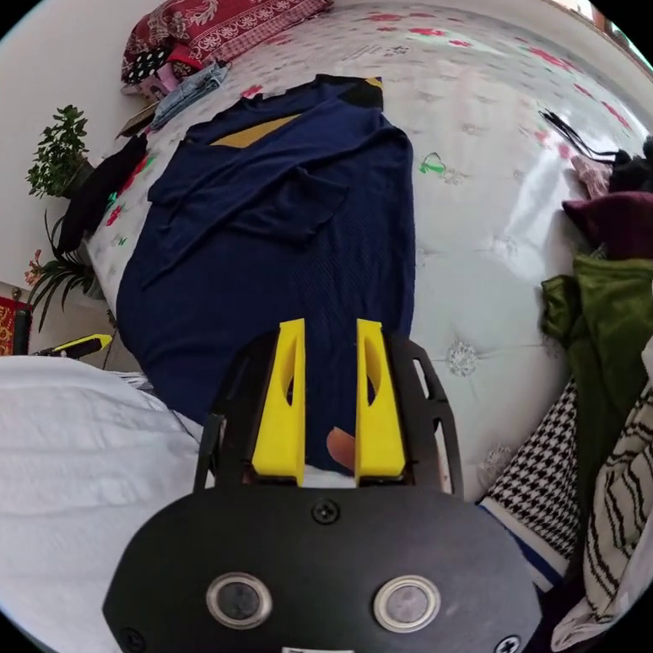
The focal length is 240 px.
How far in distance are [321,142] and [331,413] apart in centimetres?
42.1

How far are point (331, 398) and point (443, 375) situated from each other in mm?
123

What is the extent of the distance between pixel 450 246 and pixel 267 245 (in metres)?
0.238

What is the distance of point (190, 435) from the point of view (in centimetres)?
28.3

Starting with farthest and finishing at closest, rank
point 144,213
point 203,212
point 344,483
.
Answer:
1. point 144,213
2. point 203,212
3. point 344,483

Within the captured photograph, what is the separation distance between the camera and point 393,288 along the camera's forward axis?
25.1cm

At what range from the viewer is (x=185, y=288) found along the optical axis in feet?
1.116

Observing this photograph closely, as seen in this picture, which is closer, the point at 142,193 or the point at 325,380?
the point at 325,380

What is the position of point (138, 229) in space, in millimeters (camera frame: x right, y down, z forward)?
(-473, -249, 454)

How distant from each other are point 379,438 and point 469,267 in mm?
254

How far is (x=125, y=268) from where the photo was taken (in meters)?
0.417

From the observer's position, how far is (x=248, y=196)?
33.3 centimetres

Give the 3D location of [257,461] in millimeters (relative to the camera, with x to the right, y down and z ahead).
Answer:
(-20, 39, 60)

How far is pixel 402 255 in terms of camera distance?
0.831 ft

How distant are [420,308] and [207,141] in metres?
0.637

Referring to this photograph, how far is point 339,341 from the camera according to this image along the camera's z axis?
0.259 m

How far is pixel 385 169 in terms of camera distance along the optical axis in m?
0.291

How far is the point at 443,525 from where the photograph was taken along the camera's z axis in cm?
4.0

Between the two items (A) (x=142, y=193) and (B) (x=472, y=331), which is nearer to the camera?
(B) (x=472, y=331)

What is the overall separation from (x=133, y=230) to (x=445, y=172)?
2.291 feet

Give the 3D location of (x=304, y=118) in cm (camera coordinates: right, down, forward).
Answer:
(-3.8, -41.2, 36.2)

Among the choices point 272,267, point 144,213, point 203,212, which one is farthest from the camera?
point 144,213
